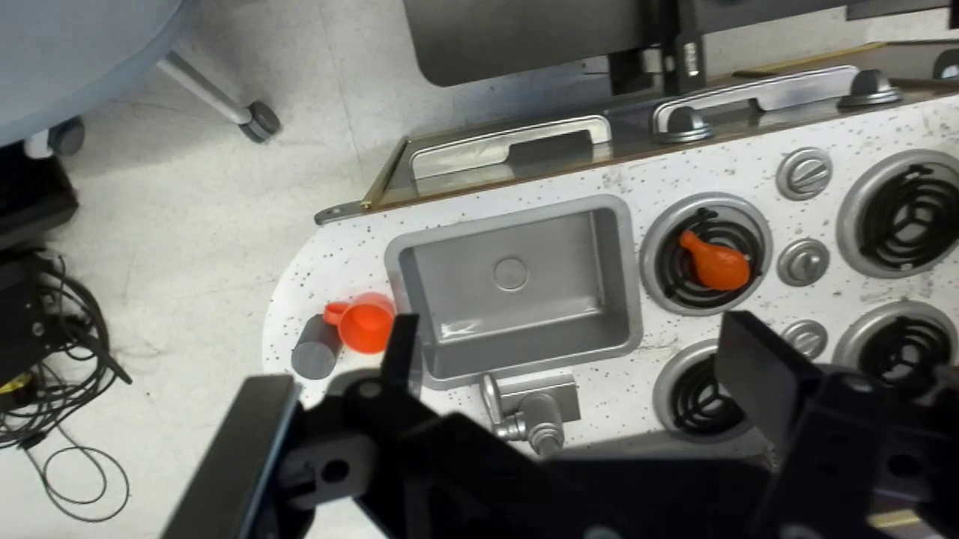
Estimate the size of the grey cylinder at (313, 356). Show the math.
Physical span: about 5.6 cm
Opposite edges: (304, 376), (329, 325)
Span in the image = sqrt((329 - 304)^2 + (376 - 325)^2) = 57 px
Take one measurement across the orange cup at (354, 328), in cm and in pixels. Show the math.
Physical span: about 5.5 cm
Opposite edges: (350, 347), (364, 293)
Span in the image = sqrt((364 - 350)^2 + (347 - 293)^2) = 56 px
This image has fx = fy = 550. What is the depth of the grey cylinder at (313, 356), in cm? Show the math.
Distance = focal length * physical span / span in the image = 550 * 5.6 / 57 = 54.0 cm
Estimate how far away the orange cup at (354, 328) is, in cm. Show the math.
Distance = focal length * physical span / span in the image = 550 * 5.5 / 56 = 54.0 cm
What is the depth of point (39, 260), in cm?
109.2
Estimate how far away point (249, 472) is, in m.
0.09
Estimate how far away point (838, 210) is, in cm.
54.1
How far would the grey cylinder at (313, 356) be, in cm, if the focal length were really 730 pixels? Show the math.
Distance = focal length * physical span / span in the image = 730 * 5.6 / 57 = 71.7 cm
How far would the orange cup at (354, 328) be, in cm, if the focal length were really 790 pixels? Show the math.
Distance = focal length * physical span / span in the image = 790 * 5.5 / 56 = 77.6 cm
